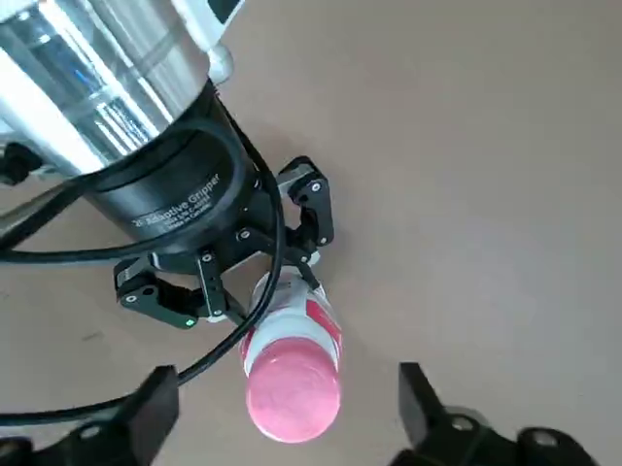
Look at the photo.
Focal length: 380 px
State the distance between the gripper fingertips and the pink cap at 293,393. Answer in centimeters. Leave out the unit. 1.1
